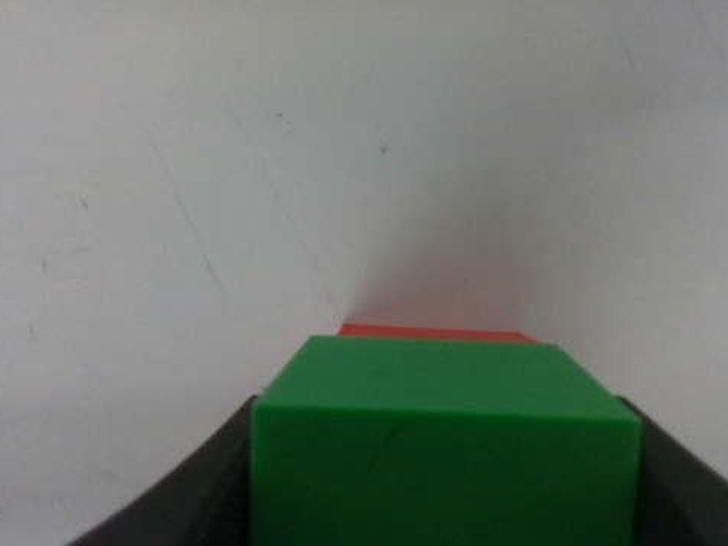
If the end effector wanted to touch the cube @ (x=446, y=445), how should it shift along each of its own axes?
Right by 1 millimetre, up by 16 millimetres and back by 21 millimetres
